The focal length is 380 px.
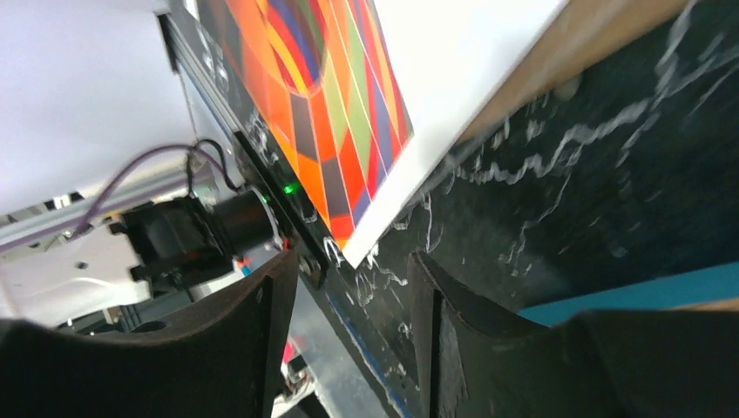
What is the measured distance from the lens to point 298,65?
0.746ft

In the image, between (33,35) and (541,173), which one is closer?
(541,173)

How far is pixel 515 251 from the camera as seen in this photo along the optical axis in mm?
151

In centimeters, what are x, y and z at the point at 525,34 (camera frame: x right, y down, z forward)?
(4.4, -5.1, 10.7)

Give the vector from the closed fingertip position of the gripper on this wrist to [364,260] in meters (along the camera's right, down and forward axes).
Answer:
(0.004, 0.018, 0.134)

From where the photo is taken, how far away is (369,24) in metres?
0.16

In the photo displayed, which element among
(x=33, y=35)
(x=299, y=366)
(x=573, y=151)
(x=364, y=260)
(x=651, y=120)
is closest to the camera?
(x=651, y=120)

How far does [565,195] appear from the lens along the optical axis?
0.12 metres

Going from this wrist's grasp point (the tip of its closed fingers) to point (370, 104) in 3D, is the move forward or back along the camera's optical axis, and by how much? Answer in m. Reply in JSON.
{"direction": "forward", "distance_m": 0.033}

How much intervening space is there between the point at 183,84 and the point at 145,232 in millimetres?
339

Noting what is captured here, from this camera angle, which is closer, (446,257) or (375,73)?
(375,73)

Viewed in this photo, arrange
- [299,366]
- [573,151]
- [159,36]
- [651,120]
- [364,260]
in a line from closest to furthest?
1. [651,120]
2. [573,151]
3. [364,260]
4. [159,36]
5. [299,366]

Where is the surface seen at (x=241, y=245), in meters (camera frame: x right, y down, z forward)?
(-0.131, 0.033, 0.385)

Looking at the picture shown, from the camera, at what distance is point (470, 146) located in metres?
0.15

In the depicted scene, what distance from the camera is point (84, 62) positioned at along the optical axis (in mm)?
477

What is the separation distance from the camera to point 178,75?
1.868 feet

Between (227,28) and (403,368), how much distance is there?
1.045 feet

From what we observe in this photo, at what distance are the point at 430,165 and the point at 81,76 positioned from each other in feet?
1.78

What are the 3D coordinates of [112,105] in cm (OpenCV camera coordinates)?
(-37.8, -15.7, 54.9)

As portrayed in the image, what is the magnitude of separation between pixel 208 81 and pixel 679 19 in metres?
0.46

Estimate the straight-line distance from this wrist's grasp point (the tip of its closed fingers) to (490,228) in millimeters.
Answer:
60

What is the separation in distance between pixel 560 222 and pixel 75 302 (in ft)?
1.15

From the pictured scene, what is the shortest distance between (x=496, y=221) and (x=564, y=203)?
33 mm

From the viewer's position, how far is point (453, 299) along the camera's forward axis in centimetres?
9.2

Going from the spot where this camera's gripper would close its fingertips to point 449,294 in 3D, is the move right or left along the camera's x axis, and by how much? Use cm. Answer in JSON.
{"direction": "right", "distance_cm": 2.8}

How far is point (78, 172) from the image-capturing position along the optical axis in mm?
608

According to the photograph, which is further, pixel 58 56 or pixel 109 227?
pixel 58 56
